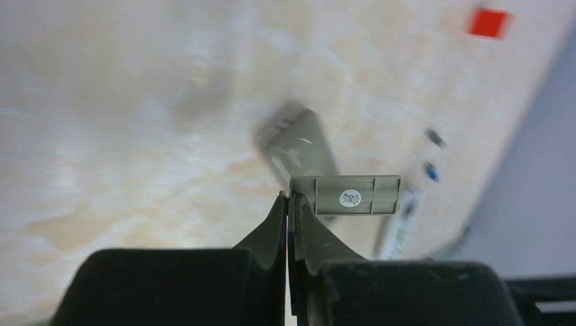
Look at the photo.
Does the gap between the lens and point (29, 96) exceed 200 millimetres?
No.
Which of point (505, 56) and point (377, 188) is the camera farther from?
Point (505, 56).
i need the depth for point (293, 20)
184 millimetres.
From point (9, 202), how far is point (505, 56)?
546 millimetres.
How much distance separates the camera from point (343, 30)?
213 millimetres.
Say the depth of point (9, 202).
136 millimetres.
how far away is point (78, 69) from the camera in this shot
130 millimetres.
